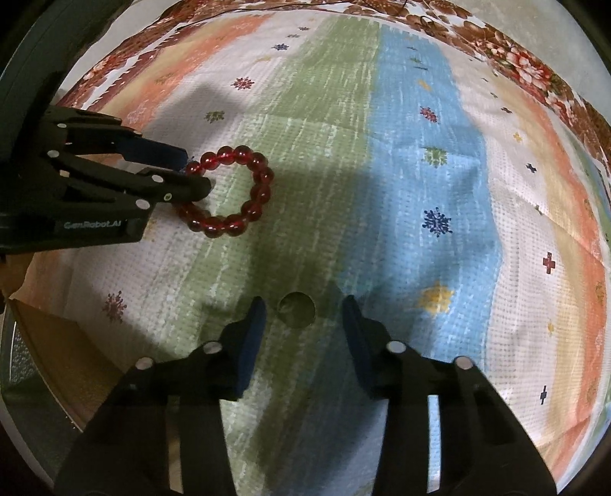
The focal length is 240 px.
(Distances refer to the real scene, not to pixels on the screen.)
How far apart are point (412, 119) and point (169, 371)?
0.798 feet

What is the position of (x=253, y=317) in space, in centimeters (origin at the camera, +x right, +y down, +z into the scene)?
(-2.3, 3.1, 9.8)

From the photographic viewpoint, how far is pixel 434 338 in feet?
0.356

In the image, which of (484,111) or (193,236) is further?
(484,111)

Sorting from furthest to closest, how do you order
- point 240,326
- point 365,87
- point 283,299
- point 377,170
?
point 365,87, point 377,170, point 283,299, point 240,326

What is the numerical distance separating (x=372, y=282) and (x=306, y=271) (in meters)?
0.038

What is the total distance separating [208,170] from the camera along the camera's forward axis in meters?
0.154

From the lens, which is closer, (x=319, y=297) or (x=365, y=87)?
(x=319, y=297)

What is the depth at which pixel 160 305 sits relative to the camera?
0.120 m

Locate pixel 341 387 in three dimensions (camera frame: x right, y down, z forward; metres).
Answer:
(0.018, 0.072, 0.104)

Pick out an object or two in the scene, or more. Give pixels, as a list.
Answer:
- bracelet (263, 177)
- small dull metal ring (296, 309)

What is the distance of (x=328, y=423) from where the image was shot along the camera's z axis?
9.6 centimetres

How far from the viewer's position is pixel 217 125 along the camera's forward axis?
0.173m

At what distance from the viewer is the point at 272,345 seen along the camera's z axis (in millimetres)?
116

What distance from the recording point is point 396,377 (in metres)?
0.065

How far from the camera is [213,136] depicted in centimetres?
16.8

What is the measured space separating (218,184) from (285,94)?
4.54 inches

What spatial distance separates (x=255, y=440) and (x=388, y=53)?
43.8 centimetres
